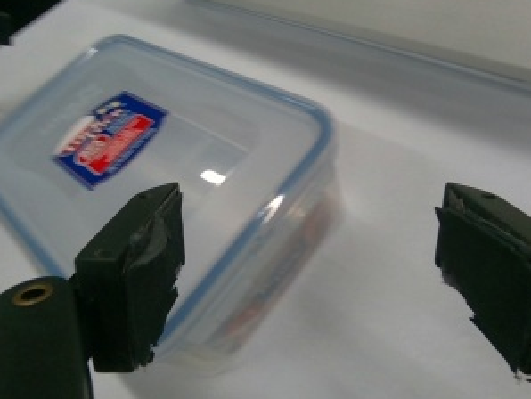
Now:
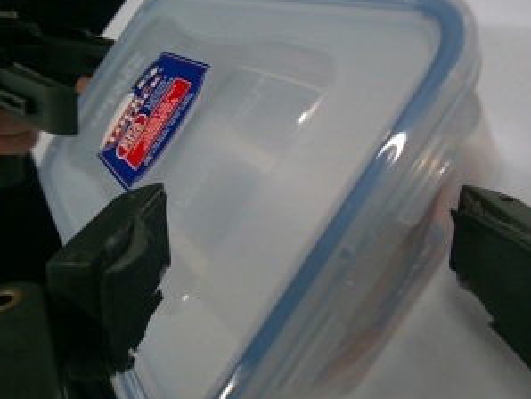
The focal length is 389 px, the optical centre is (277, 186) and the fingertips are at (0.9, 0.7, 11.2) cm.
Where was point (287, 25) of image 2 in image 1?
[227, 99]
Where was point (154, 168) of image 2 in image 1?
[118, 176]
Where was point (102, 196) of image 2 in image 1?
[61, 194]
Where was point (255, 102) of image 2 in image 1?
[205, 146]
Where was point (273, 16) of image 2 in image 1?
[217, 90]
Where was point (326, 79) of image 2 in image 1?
[253, 143]
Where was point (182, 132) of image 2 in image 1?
[146, 154]
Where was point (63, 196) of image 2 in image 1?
[1, 189]
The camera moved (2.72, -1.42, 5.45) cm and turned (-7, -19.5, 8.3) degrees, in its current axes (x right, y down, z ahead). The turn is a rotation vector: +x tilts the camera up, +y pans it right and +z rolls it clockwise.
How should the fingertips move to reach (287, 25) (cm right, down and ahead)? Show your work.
Match in image 1: (227, 99)
Lens distortion: small
Corrected for the turn = (227, 99) rotated by (7, 19.5, -8.3) degrees = (345, 45)
Parallax in x = 345 - 287 = 58 px
Pixels from centre = 345 - 277 = 68 px
Depth = (focal length * move right - pixels from centre * move ahead) / parallax = (389 * 2.72 - 68 * 5.45) / 58 = (1058.08 - 370.6) / 58 = 687.48 / 58 = 11.9 cm
Right of the camera = (x - centre x) * depth / focal length = (287 - 277) * 11.9 / 389 = 0.3 cm
Down from the camera = (y - centre y) * depth / focal length = (25 - 186) * 11.9 / 389 = -4.9 cm
Offset = (right, down, depth) - fingertips = (0.3, -4.9, 11.9) - (0.9, 0.7, 11.2) = (-0.6, -5.6, 0.7) cm
Is that point where the fingertips would close? no
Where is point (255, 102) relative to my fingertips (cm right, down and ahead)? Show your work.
Match in image 1: (205, 146)
Lens distortion: small
Corrected for the turn = (205, 146) rotated by (7, 19.5, -8.3) degrees = (330, 99)
Parallax in x = 330 - 255 = 75 px
Pixels from centre = 330 - 277 = 53 px
Depth = (focal length * move right - pixels from centre * move ahead) / parallax = (389 * 2.72 - 53 * 5.45) / 75 = (1058.08 - 288.85) / 75 = 769.23 / 75 = 10.3 cm
Right of the camera = (x - centre x) * depth / focal length = (255 - 277) * 10.3 / 389 = -0.6 cm
Down from the camera = (y - centre y) * depth / focal length = (102 - 186) * 10.3 / 389 = -2.2 cm
Offset = (right, down, depth) - fingertips = (-0.6, -2.2, 10.3) - (0.9, 0.7, 11.2) = (-1.5, -2.9, -0.9) cm
Is that point where the fingertips would close? no
